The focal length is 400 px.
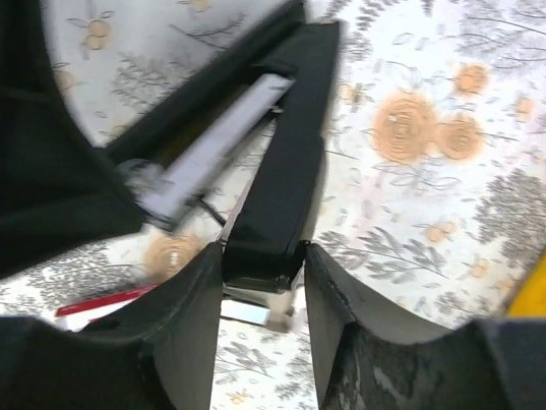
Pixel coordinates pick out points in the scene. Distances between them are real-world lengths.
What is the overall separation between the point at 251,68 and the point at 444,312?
22.8 centimetres

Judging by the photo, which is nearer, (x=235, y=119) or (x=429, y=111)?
(x=235, y=119)

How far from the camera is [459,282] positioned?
11.60 inches

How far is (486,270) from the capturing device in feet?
0.973

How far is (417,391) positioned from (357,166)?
226mm

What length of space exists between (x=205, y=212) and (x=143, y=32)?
11.2cm

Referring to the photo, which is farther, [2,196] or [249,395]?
[249,395]

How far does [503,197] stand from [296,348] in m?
0.184

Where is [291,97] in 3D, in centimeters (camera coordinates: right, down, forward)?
(0.8, -4.7, 17.5)

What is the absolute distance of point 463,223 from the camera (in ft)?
0.936

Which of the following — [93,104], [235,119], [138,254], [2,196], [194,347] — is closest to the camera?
[194,347]

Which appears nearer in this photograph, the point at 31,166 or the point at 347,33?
the point at 31,166

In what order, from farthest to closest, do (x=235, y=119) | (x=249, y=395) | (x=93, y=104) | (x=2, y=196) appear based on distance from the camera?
(x=249, y=395) → (x=93, y=104) → (x=235, y=119) → (x=2, y=196)

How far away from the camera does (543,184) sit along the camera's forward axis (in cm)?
29.0

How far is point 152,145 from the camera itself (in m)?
0.169

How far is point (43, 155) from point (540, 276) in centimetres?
32.2

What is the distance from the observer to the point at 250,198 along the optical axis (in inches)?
5.83

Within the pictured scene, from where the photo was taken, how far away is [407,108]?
0.262 metres

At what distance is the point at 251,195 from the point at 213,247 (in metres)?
0.025

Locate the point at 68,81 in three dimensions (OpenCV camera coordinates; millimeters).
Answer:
(-118, -71, 226)

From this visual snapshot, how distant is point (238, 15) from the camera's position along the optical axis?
0.233 metres

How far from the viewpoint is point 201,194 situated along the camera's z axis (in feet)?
0.528

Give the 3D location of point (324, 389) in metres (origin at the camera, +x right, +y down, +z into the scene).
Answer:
(0.012, 0.044, 0.095)
